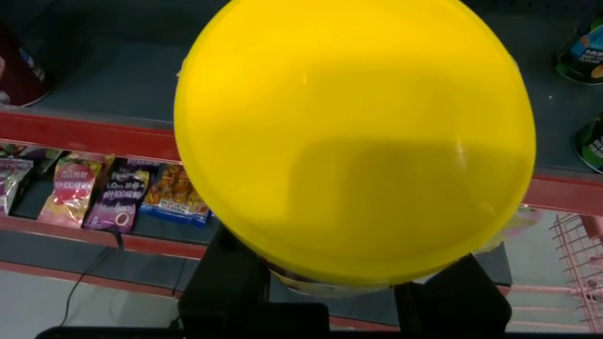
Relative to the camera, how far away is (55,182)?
2.540 feet

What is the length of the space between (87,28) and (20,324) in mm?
1130

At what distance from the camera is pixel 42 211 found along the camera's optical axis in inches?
29.84

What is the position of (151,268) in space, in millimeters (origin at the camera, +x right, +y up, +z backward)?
(-503, -335, -1067)

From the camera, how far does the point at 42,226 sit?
0.76m

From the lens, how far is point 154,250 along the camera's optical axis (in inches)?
28.91

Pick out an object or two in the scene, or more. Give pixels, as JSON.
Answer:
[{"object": "yellow-lidded can", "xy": [353, 140]}]

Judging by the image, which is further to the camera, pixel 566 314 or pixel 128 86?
pixel 566 314

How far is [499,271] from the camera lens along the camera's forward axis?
26.78 inches

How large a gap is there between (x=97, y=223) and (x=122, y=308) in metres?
0.51

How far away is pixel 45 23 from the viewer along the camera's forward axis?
46.8 centimetres

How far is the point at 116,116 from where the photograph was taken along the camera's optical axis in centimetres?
35.8

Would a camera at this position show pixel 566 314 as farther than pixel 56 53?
Yes

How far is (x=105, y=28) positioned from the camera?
1.499 ft

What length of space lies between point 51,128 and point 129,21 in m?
0.21

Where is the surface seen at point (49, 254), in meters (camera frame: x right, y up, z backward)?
(-0.864, -0.292, -1.092)

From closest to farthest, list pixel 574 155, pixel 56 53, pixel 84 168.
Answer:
pixel 574 155 < pixel 56 53 < pixel 84 168

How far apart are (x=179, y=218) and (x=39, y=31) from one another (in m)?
0.42
